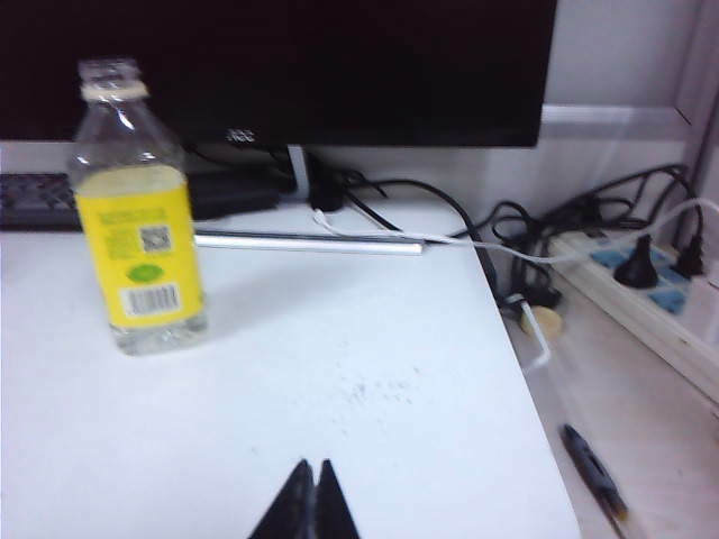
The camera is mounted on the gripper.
Q1. What is the maximum extent of the bottle seen at (133, 215)? (Unit: cm) Roughly is fine. Spell it out.
A1. Seventeen centimetres

Q2. What's the depth to the bottle seen at (133, 215)? (Unit: cm) Roughly is fine. Spell it out.
A2. Twenty-eight centimetres

